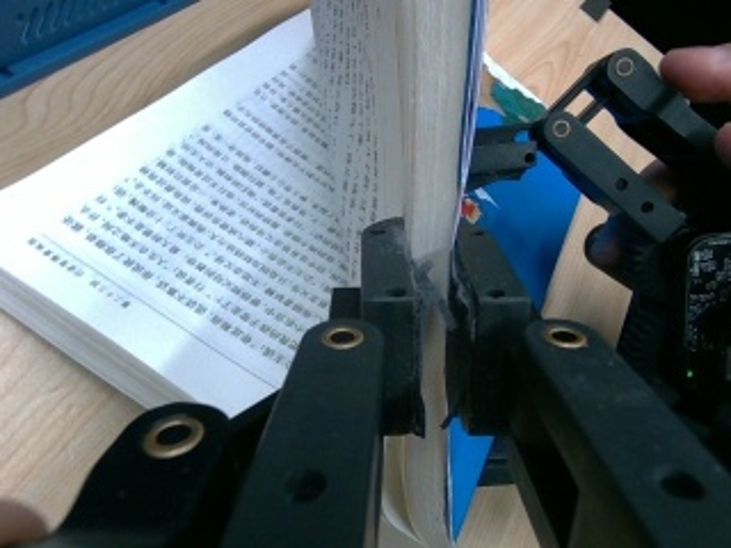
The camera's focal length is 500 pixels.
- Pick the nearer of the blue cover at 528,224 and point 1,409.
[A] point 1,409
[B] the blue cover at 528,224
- [A] point 1,409
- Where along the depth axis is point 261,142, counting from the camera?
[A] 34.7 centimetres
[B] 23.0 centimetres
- [B] 23.0 centimetres
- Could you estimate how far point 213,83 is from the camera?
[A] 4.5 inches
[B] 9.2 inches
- [B] 9.2 inches
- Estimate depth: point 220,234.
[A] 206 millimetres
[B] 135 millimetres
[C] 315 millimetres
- [A] 206 millimetres
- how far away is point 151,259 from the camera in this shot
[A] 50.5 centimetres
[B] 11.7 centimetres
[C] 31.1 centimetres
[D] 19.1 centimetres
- [D] 19.1 centimetres
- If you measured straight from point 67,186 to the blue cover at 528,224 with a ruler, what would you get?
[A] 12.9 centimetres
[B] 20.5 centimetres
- [B] 20.5 centimetres
